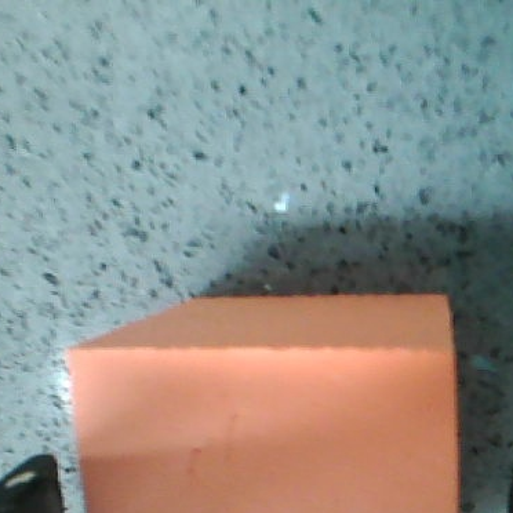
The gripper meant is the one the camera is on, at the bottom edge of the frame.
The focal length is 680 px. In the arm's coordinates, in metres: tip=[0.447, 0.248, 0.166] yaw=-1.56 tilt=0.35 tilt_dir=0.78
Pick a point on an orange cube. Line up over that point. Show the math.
Orange cube: at (269, 476)
Where the gripper would land: (302, 501)
Offset right in the image ≈ -0.001 m
Offset up in the image ≈ 0.009 m
Image right, in the arm's axes = (cos(yaw), sin(yaw)) = (cos(-1.56), sin(-1.56)) = (0.011, -1.000)
Image up, in the arm's axes = (-sin(yaw), cos(yaw)) = (1.000, 0.011)
Move = offset right · image right + offset up · image up = -0.001 · (0.011, -1.000) + 0.009 · (1.000, 0.011) = (0.009, 0.001) m
Goal = tip + move = (0.447, 0.248) + (0.009, 0.001) = (0.456, 0.249) m
Distance to move = √(0.009² + 0.001²) = 0.009 m
Lined up already (within 0.02 m)? 0.009 < 0.02, so yes
